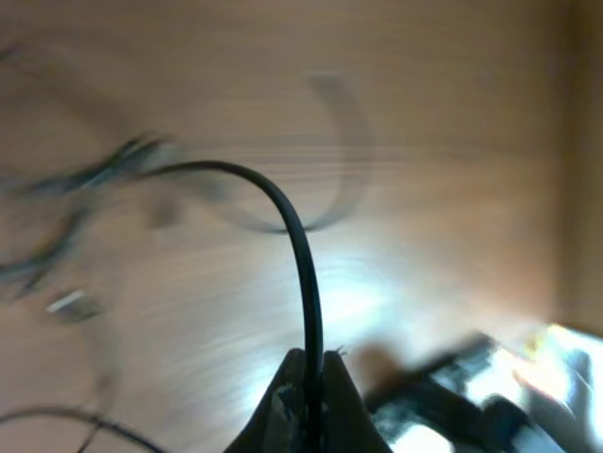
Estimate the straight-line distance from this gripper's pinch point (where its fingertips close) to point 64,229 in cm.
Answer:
31.0

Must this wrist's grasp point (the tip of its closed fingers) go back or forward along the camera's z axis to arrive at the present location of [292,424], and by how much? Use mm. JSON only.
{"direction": "back", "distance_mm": 33}

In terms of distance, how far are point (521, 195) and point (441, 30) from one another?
343 millimetres

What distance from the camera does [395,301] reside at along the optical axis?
56.6cm

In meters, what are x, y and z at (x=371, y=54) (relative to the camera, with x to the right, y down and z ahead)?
(0.083, -0.203, 0.478)

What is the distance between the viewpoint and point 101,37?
1.078 ft

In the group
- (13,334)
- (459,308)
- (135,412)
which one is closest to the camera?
(13,334)

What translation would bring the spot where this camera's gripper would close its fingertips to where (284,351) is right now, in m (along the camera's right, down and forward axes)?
(-0.023, 0.111, 0.379)

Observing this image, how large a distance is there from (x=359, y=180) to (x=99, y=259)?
29.4 centimetres

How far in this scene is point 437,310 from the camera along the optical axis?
2.053 feet

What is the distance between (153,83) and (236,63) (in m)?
0.081

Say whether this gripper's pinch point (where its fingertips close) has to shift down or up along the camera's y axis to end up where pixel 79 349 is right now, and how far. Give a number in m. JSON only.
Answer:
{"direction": "down", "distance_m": 0.070}

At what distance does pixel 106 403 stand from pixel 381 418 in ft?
1.153

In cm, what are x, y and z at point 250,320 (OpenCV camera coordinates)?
(-5.4, 10.1, 44.3)

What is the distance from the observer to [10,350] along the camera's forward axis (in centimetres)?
32.8

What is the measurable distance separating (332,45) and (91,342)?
14.90 inches

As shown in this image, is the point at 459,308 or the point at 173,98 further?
the point at 459,308

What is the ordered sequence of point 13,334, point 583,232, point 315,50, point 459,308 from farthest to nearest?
1. point 583,232
2. point 459,308
3. point 315,50
4. point 13,334

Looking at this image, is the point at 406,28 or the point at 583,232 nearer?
the point at 406,28

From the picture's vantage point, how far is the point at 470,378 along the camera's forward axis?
66.2 cm

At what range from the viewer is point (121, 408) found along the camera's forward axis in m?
0.382

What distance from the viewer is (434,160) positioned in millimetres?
567

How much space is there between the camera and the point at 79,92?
32.6 centimetres

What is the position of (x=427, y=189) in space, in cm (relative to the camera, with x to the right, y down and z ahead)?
(17.9, -5.2, 56.9)

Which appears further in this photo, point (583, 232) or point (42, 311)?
point (583, 232)

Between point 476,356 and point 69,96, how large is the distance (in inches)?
26.79

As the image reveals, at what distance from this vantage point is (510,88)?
2.121ft
